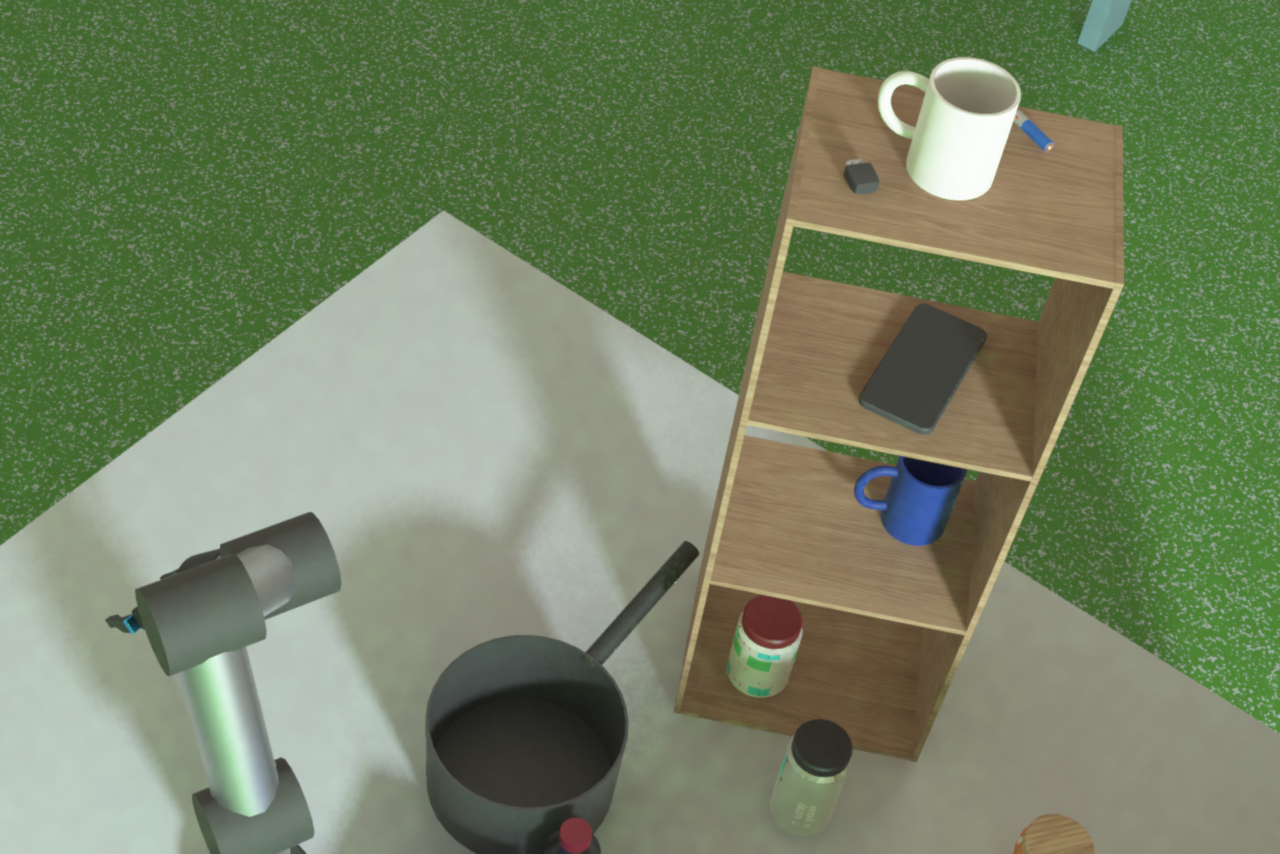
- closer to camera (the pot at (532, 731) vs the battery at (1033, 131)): The battery.
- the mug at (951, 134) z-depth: 4.7 feet.
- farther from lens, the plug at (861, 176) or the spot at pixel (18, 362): The spot at pixel (18, 362).
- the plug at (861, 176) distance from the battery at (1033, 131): 0.6 feet.
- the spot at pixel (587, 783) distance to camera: 6.2 feet.
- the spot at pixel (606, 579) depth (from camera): 6.8 feet.
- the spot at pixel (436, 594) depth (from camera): 6.7 feet.
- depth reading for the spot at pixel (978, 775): 6.4 feet.
